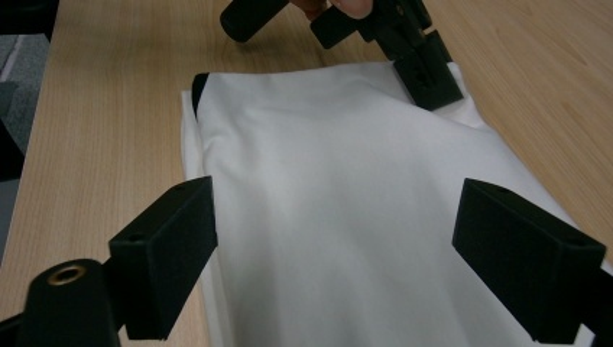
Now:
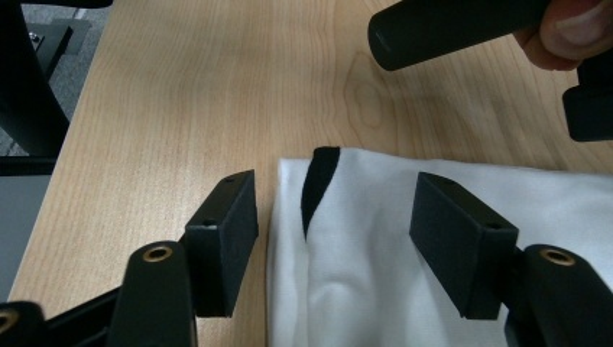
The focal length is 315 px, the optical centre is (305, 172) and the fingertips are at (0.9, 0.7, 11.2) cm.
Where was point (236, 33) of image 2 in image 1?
[146, 34]
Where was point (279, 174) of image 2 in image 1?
[182, 101]
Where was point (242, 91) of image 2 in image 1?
[154, 65]
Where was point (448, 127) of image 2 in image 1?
[289, 67]
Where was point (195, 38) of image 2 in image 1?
[118, 39]
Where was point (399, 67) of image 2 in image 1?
[246, 38]
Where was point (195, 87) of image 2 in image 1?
[123, 67]
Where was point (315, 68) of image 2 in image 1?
[202, 46]
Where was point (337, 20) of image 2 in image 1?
[214, 19]
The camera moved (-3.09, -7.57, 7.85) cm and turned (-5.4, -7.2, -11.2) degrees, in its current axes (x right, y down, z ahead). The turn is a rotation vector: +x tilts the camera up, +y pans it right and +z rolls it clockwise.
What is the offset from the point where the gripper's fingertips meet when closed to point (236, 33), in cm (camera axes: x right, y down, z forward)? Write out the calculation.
Same point in image 1: (146, 34)
Lens distortion: small
Corrected for the turn = (146, 34) rotated by (5.4, 7.2, 11.2) degrees = (218, -20)
Shift in y = -20 - 33 = -53 px
Pixels from centre = -20 - 172 = -192 px
Depth = (focal length * move down - pixels from centre * move ahead) / shift = (315 * (-7.57) - (-192) * 7.85) / (-53) = (-2384.55 - (-1507.2)) / (-53) = -877.35 / (-53) = 16.6 cm
Right of the camera = (x - centre x) * depth / focal length = (236 - 305) * 16.6 / 315 = -3.6 cm
Down from the camera = (y - centre y) * depth / focal length = (33 - 172) * 16.6 / 315 = -7.3 cm
Offset = (right, down, depth) - fingertips = (-3.6, -7.3, 16.6) - (0.9, 0.7, 11.2) = (-4.5, -8.0, 5.4) cm
If I closed now, would that point be between the fingertips? no
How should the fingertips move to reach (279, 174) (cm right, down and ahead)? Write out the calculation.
Same point in image 1: (182, 101)
Lens distortion: small
Corrected for the turn = (182, 101) rotated by (5.4, 7.2, 11.2) degrees = (241, 54)
Shift in y = 54 - 174 = -120 px
Pixels from centre = 54 - 172 = -118 px
Depth = (focal length * move down - pixels from centre * move ahead) / shift = (315 * (-7.57) - (-118) * 7.85) / (-120) = (-2384.55 - (-926.3)) / (-120) = -1458.25 / (-120) = 12.2 cm
Right of the camera = (x - centre x) * depth / focal length = (279 - 305) * 12.2 / 315 = -1.0 cm
Down from the camera = (y - centre y) * depth / focal length = (174 - 172) * 12.2 / 315 = 0.1 cm
Offset = (right, down, depth) - fingertips = (-1.0, 0.1, 12.2) - (0.9, 0.7, 11.2) = (-1.9, -0.6, 1.0) cm
If I closed now, would that point be between the fingertips? maybe
